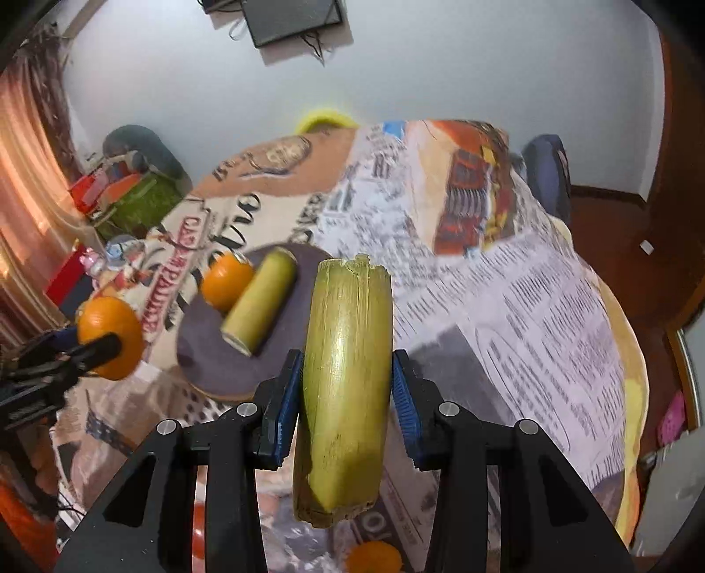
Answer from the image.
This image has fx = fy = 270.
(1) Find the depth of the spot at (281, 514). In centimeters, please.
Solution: About 14.4 centimeters
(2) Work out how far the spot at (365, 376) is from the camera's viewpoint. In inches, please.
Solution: About 3.8 inches
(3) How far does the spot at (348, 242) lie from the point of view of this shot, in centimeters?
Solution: About 32.7 centimeters
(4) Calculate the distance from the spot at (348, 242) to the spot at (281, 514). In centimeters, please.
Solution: About 29.1 centimeters
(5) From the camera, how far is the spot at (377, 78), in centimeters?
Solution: About 92.3 centimeters
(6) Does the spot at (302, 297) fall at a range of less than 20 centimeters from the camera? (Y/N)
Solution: N
